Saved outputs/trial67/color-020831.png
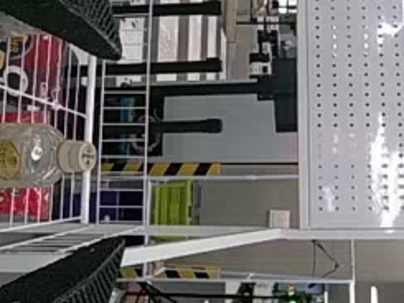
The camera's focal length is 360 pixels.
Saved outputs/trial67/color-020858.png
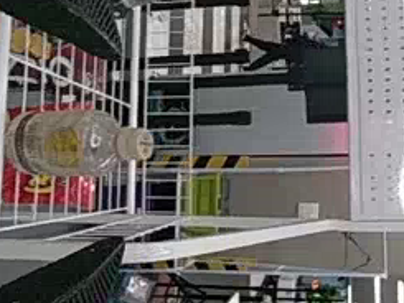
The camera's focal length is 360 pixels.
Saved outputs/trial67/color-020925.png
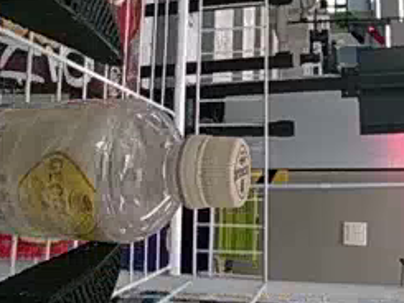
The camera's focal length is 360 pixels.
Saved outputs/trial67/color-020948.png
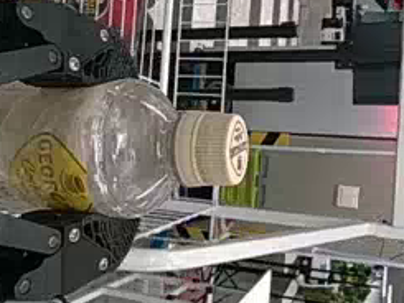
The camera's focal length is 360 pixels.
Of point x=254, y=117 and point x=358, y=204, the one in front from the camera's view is point x=358, y=204.
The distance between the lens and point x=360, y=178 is 192.7 centimetres.
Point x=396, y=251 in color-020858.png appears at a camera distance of 187.4 centimetres.
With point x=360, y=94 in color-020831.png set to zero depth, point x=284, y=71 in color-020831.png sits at 99.0 centimetres.
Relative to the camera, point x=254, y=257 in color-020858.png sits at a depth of 212.0 centimetres.
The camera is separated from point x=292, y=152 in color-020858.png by 216.9 centimetres.
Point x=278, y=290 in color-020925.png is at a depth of 34.2 centimetres.
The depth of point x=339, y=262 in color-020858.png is 196.6 centimetres.
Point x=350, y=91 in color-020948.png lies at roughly 202.2 centimetres from the camera.
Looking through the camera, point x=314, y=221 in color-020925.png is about 188.9 centimetres away.
